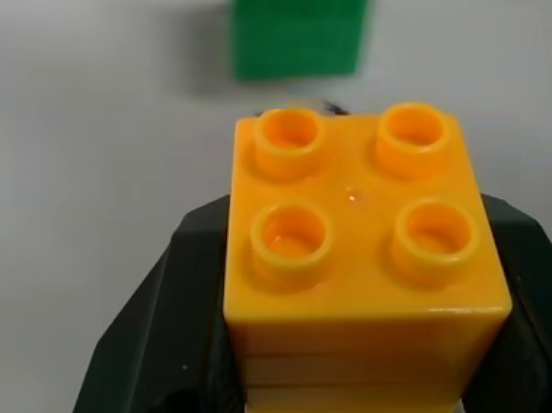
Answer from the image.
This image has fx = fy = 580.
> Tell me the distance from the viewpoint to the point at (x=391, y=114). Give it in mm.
78 millimetres
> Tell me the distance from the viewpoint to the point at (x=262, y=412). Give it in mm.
85 millimetres
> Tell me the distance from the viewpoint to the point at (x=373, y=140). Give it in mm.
81 millimetres
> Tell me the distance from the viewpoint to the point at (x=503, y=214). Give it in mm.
81 millimetres
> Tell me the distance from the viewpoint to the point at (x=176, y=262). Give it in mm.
74 millimetres
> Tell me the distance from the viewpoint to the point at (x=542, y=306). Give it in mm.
65 millimetres
